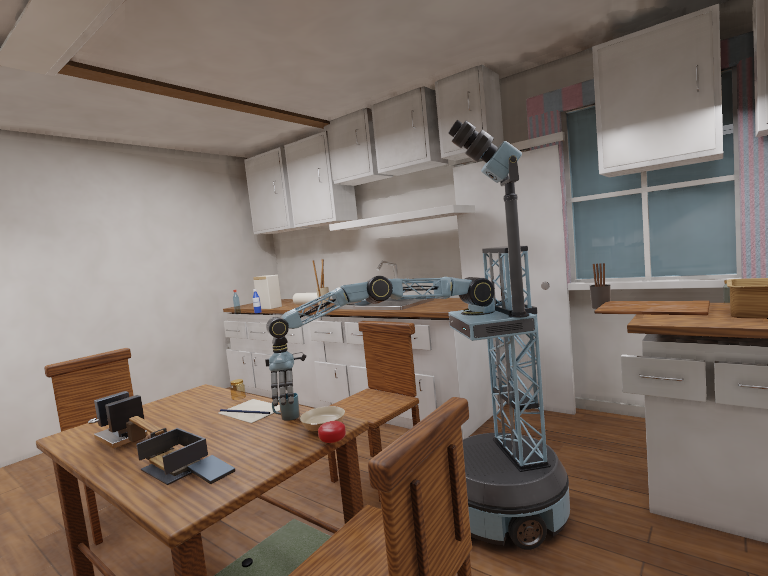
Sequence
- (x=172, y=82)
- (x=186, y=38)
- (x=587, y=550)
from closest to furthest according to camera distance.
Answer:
1. (x=587, y=550)
2. (x=186, y=38)
3. (x=172, y=82)

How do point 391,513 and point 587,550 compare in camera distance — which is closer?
point 391,513

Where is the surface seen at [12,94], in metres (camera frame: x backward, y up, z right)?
(-2.793, 1.259, -2.417)

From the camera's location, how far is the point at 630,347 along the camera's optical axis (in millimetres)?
3096

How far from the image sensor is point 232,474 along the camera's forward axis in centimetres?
139.3

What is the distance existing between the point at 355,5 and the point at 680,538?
2934mm

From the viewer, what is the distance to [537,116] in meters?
3.119

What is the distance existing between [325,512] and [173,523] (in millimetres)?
1345

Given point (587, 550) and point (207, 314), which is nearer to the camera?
point (587, 550)

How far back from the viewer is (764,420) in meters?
1.758

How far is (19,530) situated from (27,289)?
75.07 inches

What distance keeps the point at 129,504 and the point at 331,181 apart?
10.797ft

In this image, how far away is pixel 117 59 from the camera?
2478mm

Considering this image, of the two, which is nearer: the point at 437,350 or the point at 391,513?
the point at 391,513

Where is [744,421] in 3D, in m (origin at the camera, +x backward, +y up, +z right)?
(-1.799, -0.559, 1.510)

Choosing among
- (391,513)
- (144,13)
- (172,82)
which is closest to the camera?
(391,513)

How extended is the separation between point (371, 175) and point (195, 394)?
2390 millimetres

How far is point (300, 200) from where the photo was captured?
172.82 inches

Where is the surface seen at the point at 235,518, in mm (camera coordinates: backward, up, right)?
(-2371, -1273, -820)

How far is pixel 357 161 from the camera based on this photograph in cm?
389.9

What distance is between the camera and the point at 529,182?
3.209m

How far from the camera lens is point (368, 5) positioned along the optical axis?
219.0 centimetres

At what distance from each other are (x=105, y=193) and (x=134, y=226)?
37.1 cm
